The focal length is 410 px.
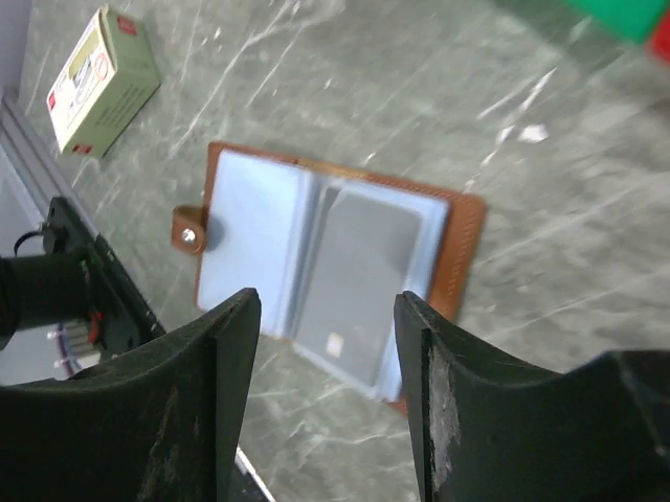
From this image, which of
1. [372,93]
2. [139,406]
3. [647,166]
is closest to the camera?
[139,406]

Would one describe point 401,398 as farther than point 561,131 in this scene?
No

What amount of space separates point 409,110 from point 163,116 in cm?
20.2

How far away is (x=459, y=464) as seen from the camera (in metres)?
0.065

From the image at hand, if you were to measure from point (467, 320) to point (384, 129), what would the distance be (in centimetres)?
9.5

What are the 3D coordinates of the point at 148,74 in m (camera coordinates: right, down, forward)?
(-0.140, -0.125, 0.294)

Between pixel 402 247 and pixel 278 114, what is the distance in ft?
0.352

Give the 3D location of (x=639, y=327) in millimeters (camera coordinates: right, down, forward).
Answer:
(102, 28, 141)

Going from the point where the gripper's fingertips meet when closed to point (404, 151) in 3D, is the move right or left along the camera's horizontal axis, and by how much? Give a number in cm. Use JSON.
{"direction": "right", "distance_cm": 3.1}

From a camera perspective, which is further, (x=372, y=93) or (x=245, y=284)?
(x=245, y=284)

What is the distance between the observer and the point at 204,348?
0.092 meters

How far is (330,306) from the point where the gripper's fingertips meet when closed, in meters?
0.070

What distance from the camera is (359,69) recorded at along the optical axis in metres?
0.200

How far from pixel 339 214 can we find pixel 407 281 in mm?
51

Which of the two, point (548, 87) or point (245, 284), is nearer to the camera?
point (548, 87)

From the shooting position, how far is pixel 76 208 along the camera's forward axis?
1.321ft

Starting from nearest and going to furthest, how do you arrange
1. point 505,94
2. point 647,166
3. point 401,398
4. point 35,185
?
point 401,398 → point 647,166 → point 505,94 → point 35,185

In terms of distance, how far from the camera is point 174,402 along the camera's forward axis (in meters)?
0.065

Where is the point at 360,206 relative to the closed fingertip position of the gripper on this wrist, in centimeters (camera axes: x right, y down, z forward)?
(1.2, -3.7, 5.5)

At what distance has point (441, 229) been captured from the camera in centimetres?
17.7

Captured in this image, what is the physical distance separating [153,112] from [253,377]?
263 mm

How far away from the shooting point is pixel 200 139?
0.277m

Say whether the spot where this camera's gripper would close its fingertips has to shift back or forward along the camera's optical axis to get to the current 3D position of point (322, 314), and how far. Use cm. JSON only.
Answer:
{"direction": "forward", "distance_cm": 7.1}

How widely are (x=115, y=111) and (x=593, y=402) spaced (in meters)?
0.358

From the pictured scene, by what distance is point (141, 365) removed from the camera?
0.268 ft

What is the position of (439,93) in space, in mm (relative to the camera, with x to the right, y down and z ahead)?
(42, -67, 177)

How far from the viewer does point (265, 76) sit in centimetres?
23.7
